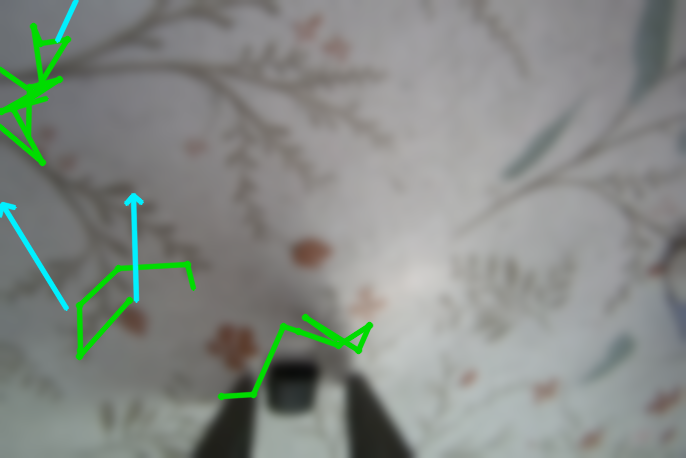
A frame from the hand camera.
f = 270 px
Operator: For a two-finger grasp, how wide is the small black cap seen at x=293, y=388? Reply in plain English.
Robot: That'd be about 0.017m.
